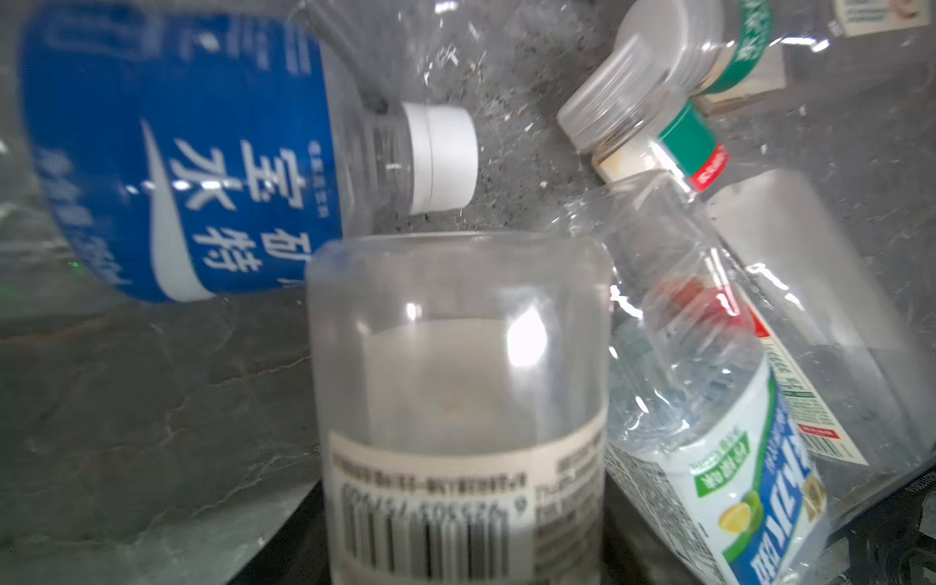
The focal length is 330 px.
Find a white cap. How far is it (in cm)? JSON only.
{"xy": [443, 139], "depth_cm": 9.5}
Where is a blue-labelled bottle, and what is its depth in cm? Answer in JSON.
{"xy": [216, 155], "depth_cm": 6.1}
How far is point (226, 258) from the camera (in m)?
0.068
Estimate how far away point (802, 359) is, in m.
0.134
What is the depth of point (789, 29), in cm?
14.0
